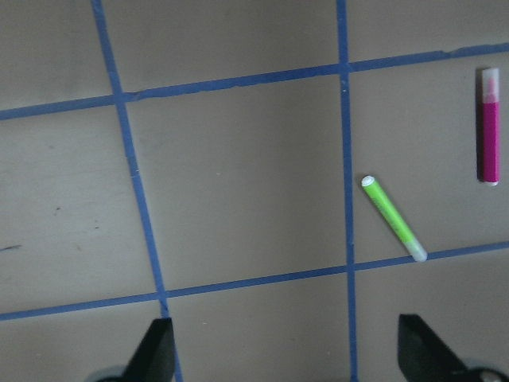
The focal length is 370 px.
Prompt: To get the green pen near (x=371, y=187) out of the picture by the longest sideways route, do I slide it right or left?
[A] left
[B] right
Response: [A] left

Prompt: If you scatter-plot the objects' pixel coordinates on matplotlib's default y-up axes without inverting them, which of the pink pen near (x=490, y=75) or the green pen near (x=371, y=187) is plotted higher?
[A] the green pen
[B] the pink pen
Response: [A] the green pen

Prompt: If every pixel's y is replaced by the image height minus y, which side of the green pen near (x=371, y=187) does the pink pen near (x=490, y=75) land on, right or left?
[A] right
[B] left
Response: [A] right

